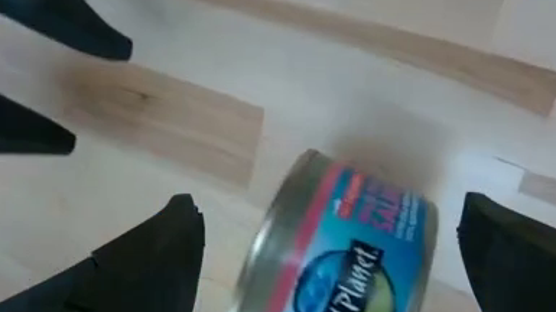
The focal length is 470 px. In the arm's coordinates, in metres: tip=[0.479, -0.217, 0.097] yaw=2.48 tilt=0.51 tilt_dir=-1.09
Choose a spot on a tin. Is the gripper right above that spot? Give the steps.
Tin: pixel (325, 286)
Going straight down, the gripper lands at: (365, 194)
Offset right in the picture ≈ -0.002 m
Offset up in the picture ≈ -0.018 m
Picture right, in the arm's axes = (cos(yaw), sin(yaw)) = (cos(2.48), sin(2.48)) = (-0.789, 0.614)
Picture up, in the arm's axes = (-sin(yaw), cos(yaw)) = (-0.614, -0.789)
Move = offset right * picture right + offset up * picture up = -0.002 * (-0.789, 0.614) + (-0.018) * (-0.614, -0.789) = (0.013, 0.013) m
New position = tip + move = (0.479, -0.217) + (0.013, 0.013) = (0.492, -0.204) m
Length of the move = sqrt(0.013^2 + 0.013^2) = 0.018 m
Lined up (within 0.02 m)? 0.018 < 0.02, so yes
